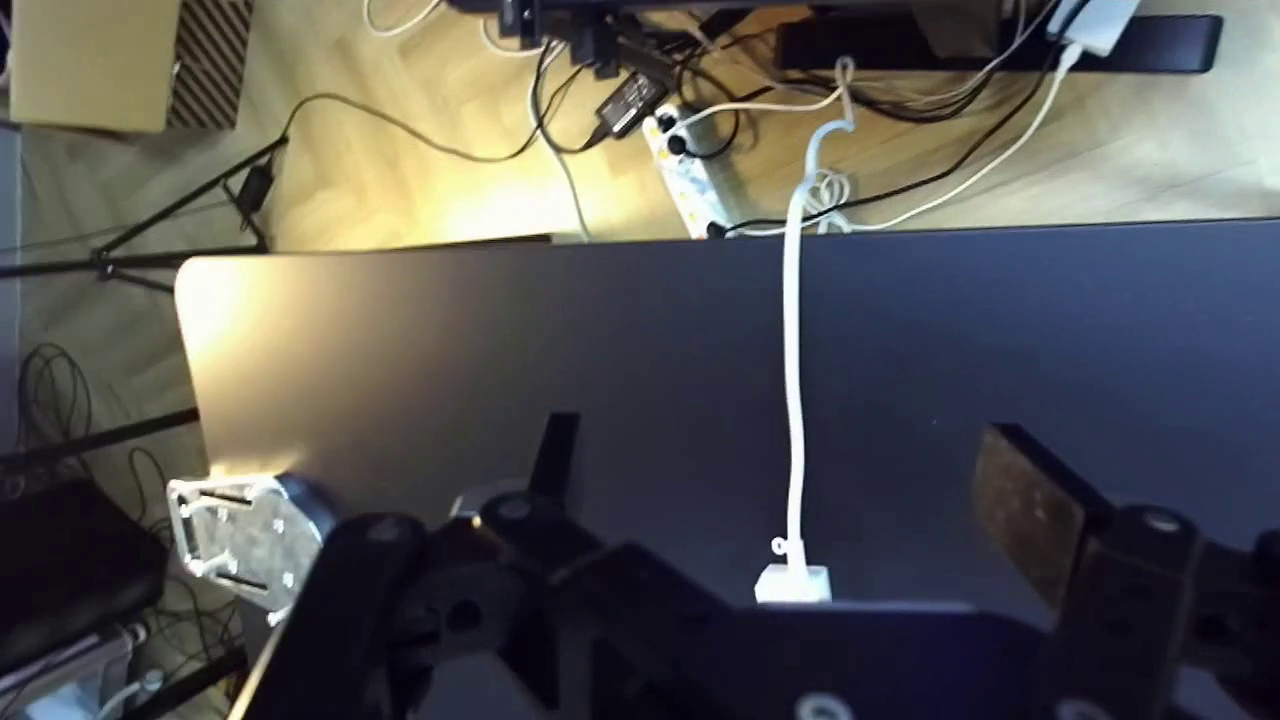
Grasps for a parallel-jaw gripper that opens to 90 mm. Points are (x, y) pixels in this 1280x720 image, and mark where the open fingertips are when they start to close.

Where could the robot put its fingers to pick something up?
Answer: [[761, 555], [834, 590]]

